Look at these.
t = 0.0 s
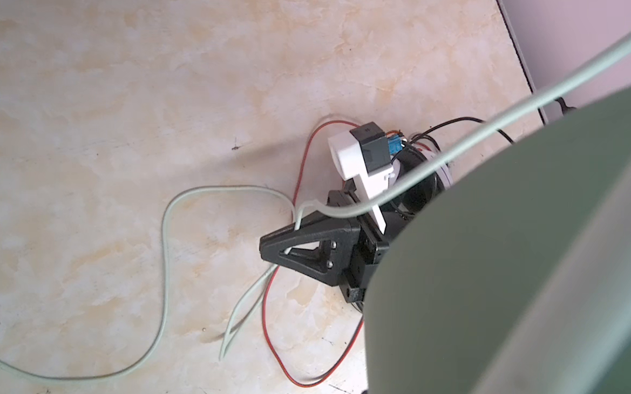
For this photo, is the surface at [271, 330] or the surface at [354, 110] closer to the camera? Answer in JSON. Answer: {"estimate": "surface at [271, 330]"}
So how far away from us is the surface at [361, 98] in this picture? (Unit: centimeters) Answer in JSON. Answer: {"estimate_cm": 55.4}
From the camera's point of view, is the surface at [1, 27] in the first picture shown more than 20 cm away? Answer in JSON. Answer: {"estimate": true}
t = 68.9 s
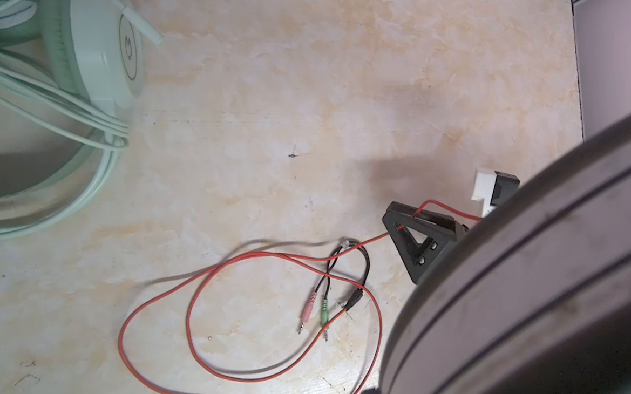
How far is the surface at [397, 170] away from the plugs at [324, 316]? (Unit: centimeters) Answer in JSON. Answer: {"estimate_cm": 20.3}
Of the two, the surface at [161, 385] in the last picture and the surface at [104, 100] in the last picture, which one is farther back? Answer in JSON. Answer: {"estimate": "surface at [161, 385] in the last picture"}
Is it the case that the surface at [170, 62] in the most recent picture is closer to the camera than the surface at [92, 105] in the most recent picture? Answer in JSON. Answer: {"estimate": false}
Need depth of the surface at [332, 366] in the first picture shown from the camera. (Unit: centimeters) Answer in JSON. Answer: {"estimate_cm": 47.1}
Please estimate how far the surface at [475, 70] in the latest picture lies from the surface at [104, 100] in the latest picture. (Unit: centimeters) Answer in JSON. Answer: {"estimate_cm": 48.2}
